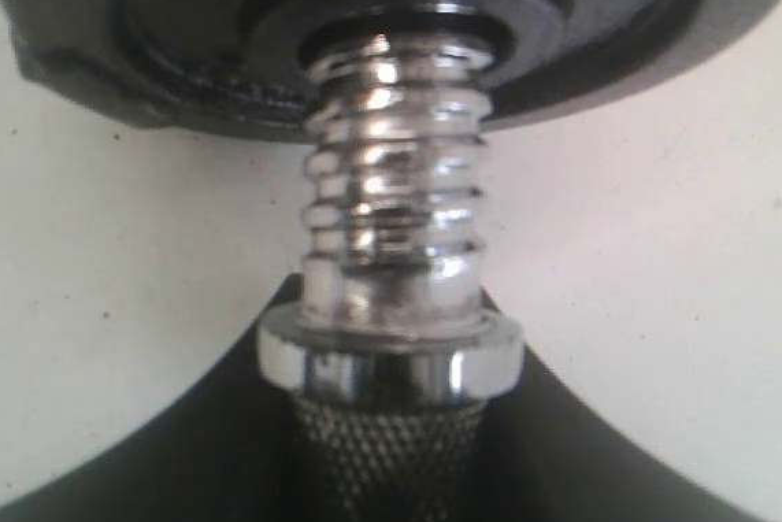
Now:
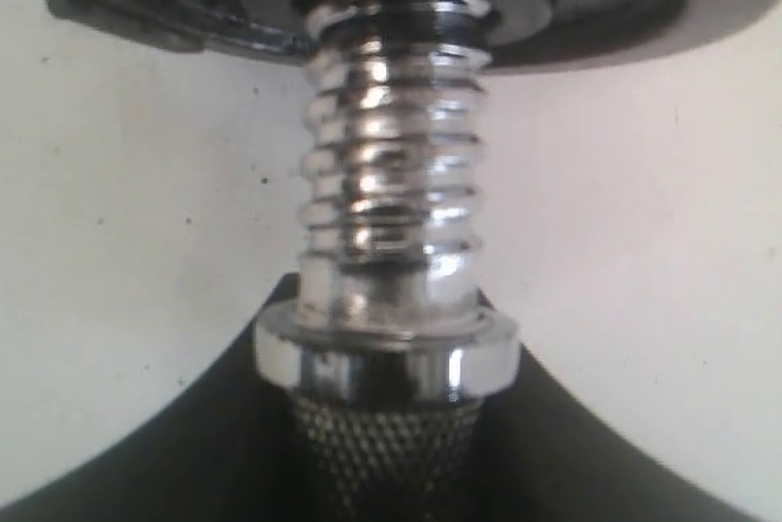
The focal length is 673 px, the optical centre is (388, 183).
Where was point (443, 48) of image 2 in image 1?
moved
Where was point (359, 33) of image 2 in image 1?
moved
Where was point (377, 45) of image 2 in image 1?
moved
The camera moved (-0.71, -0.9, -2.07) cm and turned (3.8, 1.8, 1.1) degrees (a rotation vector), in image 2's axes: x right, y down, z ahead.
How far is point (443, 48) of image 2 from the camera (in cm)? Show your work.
In image 1: it moved, so can't triangulate
Depth by eye: about 7.7 cm
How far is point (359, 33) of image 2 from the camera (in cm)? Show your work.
In image 1: it moved, so can't triangulate
Depth by eye: about 7.8 cm
